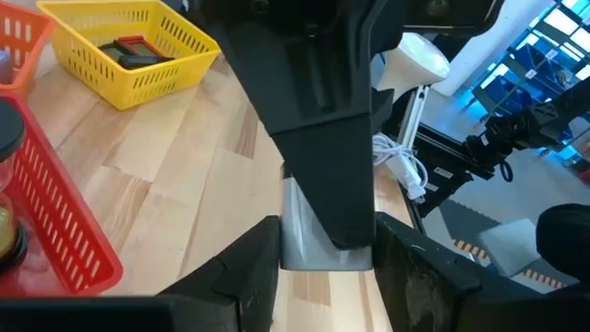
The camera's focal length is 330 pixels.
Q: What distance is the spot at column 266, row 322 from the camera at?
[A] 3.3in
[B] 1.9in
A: A
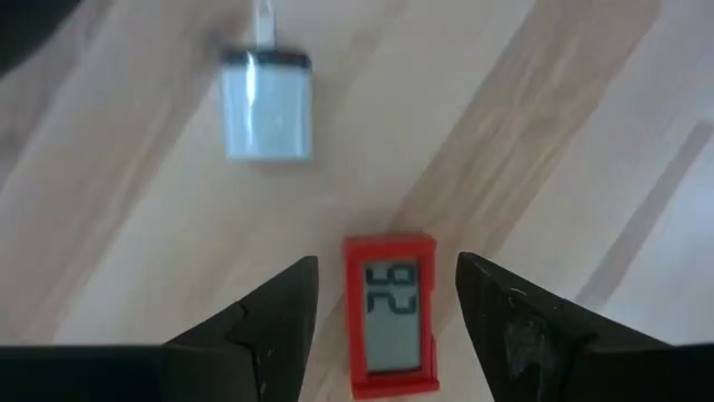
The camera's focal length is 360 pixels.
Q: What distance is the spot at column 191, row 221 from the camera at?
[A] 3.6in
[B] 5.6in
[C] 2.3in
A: B
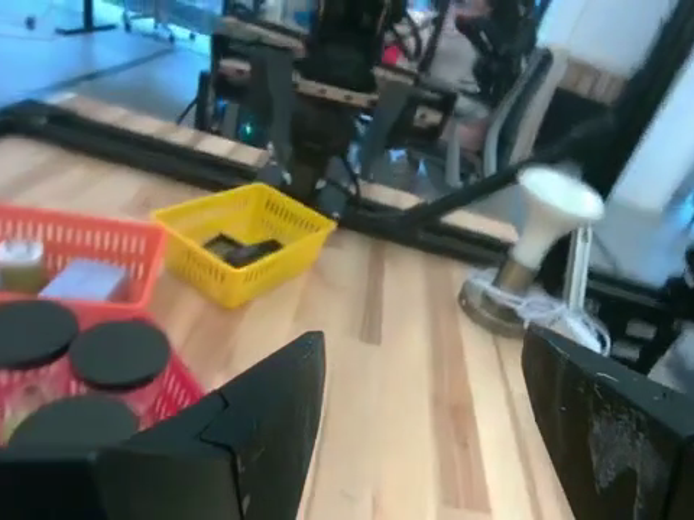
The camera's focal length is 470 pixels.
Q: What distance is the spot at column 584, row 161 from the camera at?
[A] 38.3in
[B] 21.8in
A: B
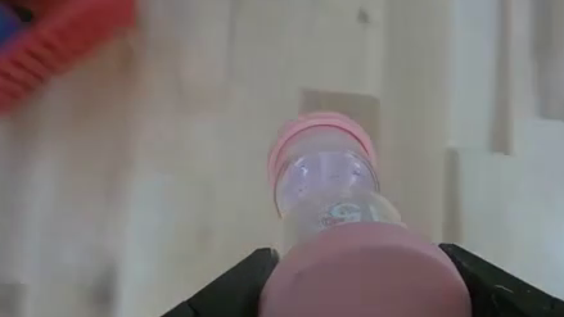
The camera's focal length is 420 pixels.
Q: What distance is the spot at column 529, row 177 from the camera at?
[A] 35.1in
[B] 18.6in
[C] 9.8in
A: C
